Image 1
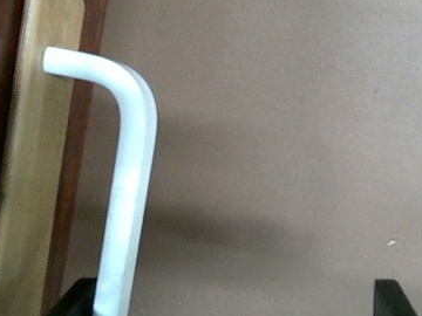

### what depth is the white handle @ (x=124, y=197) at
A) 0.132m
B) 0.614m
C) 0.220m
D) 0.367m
A)

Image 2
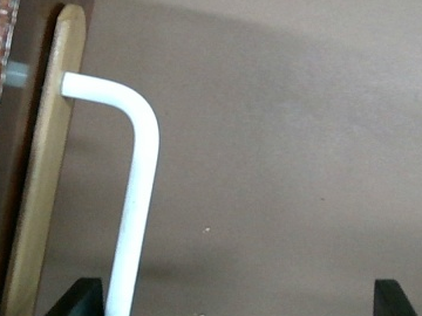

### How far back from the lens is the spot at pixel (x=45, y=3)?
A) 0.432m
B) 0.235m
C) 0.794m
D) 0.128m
D)

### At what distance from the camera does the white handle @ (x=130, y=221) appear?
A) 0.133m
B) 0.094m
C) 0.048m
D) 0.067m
A)

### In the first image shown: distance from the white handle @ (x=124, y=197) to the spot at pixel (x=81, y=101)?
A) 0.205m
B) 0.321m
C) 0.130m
C)

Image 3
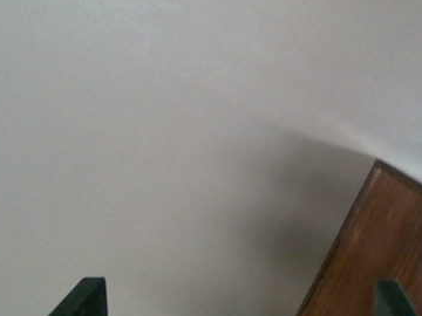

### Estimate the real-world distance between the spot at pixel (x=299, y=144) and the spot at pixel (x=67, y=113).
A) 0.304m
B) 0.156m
A)

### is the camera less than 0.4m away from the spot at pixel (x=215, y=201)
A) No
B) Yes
A)

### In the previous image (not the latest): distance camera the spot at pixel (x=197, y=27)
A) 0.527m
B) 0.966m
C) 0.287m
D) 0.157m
C)

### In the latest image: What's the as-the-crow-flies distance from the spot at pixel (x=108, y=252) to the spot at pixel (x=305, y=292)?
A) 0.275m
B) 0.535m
A)

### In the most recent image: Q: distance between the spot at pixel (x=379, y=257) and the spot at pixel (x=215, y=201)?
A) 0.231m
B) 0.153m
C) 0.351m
A)

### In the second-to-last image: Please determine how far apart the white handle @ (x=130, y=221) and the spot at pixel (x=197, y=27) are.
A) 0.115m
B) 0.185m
B)

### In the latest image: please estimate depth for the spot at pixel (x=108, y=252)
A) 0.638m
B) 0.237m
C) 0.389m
A)

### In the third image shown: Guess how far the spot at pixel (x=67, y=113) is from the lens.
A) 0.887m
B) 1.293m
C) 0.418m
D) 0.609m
D)

